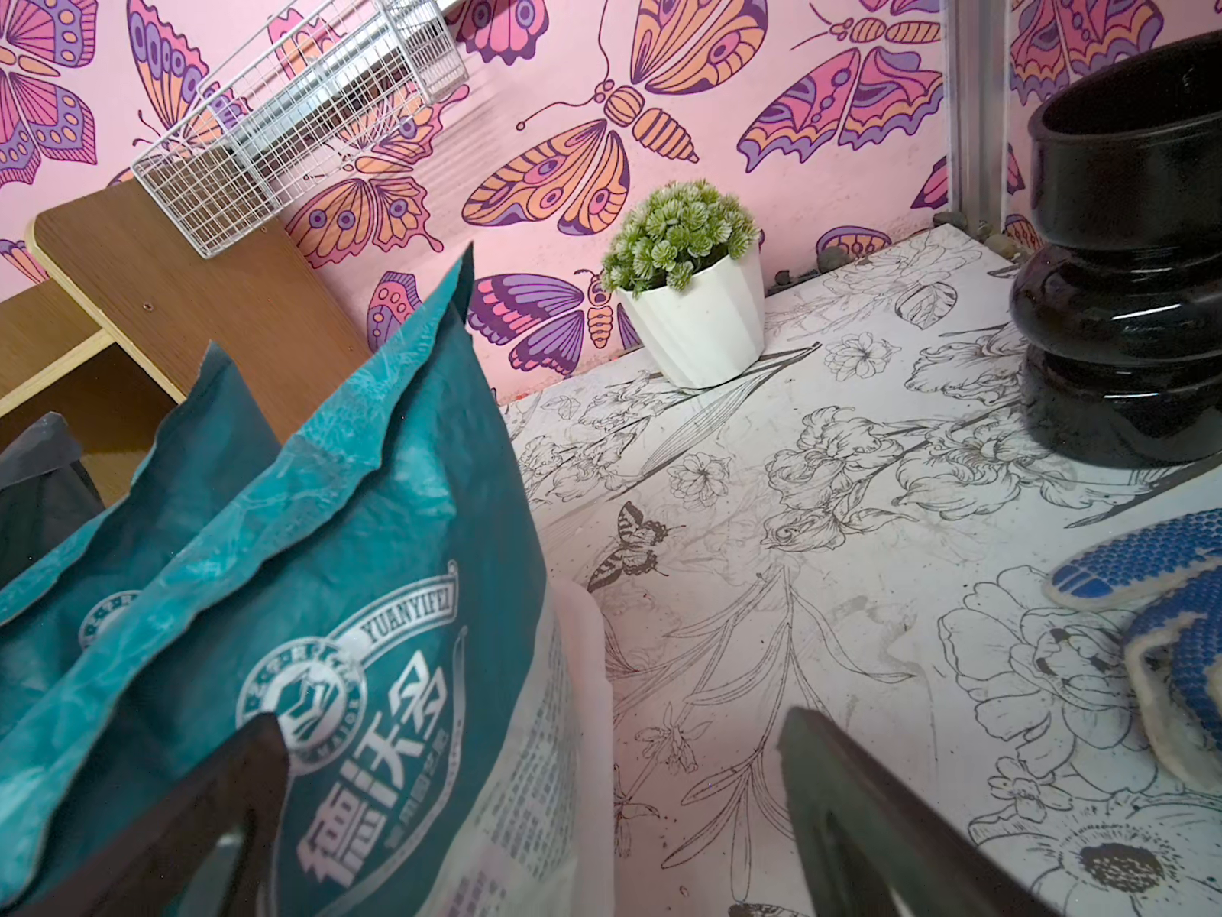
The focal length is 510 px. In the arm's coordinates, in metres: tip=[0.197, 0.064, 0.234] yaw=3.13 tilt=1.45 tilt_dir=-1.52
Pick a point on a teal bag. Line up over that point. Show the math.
Teal bag: pixel (98, 568)
Where the gripper would land: below the image
Error right in the image ≈ -0.133 m
Error up in the image ≈ 0.062 m
Image right, in the arm's axes = (cos(yaw), sin(yaw)) = (cos(3.13), sin(3.13)) = (-1.000, 0.012)
Image up, in the arm's axes = (-sin(yaw), cos(yaw)) = (-0.012, -1.000)
Move = error right * image right + error up * image up = -0.133 * (-1.000, 0.012) + 0.062 * (-0.012, -1.000) = (0.132, -0.064) m
New position = tip + move = (0.197, 0.064) + (0.132, -0.064) = (0.329, 0.000) m
Distance to move = sqrt(0.132^2 + (-0.064)^2) = 0.147 m
Already lined up (within 0.02 m)? 0.147 >= 0.02, so no
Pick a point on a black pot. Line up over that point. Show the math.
Black pot: pixel (1121, 199)
Where the gripper would land: below the image
Error right in the image ≈ 0.254 m
Error up in the image ≈ 0.199 m
Image right, in the arm's axes = (cos(yaw), sin(yaw)) = (cos(3.13), sin(3.13)) = (-1.000, 0.012)
Image up, in the arm's axes = (-sin(yaw), cos(yaw)) = (-0.012, -1.000)
Move = error right * image right + error up * image up = 0.254 * (-1.000, 0.012) + 0.199 * (-0.012, -1.000) = (-0.256, -0.196) m
New position = tip + move = (0.197, 0.064) + (-0.256, -0.196) = (-0.059, -0.132) m
Distance to move = sqrt((-0.256)^2 + (-0.196)^2) = 0.322 m
Already lined up (within 0.02 m)? 0.322 >= 0.02, so no
